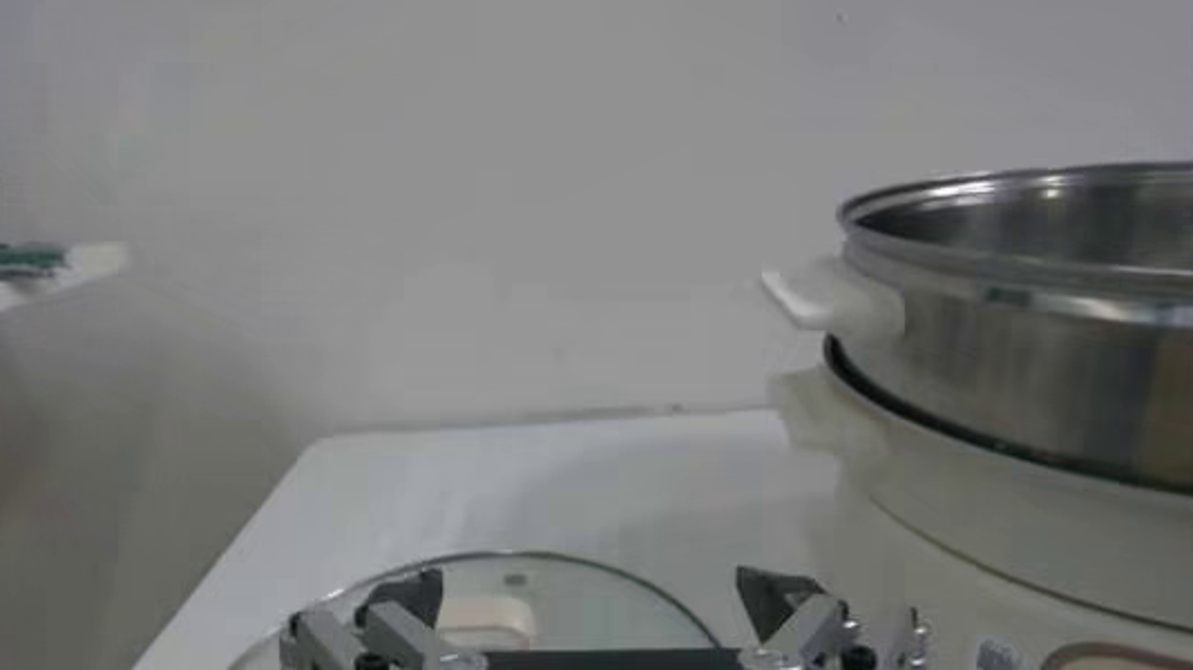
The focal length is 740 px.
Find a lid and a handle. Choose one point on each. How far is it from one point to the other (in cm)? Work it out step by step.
Lid: at (615, 615), depth: about 41.4 cm
Handle: at (832, 300), depth: about 31.1 cm
Offset in the image plane: about 18.1 cm
Depth offset = 41.4 - 31.1 = 10.3 cm
Straight-line distance = sqrt(offset in the image plane^2 + depth offset^2) = sqrt(18.1^2 + 10.3^2) = 20.8 cm
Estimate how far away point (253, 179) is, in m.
0.64
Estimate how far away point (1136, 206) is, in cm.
41.8
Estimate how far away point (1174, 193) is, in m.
0.41
